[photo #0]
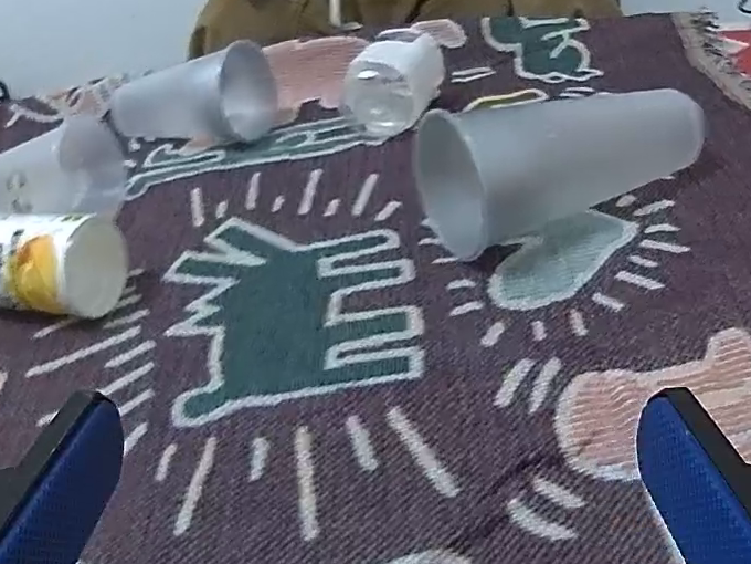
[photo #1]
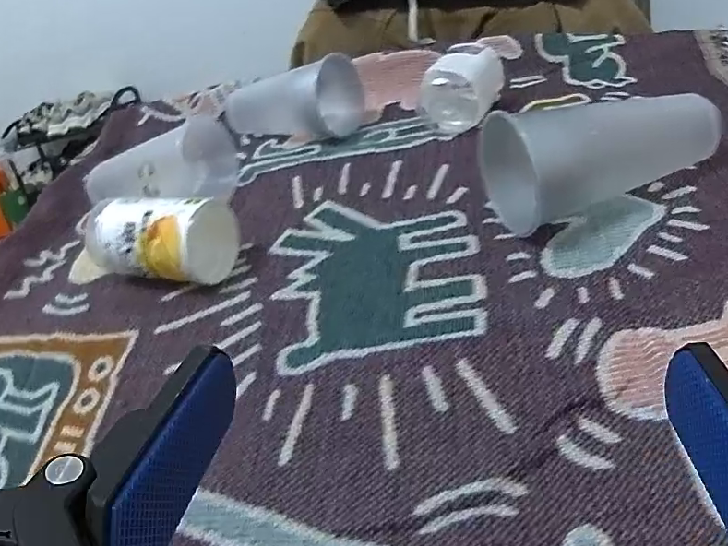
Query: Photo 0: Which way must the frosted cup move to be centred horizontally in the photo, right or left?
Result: left
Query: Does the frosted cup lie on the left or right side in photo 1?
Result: right
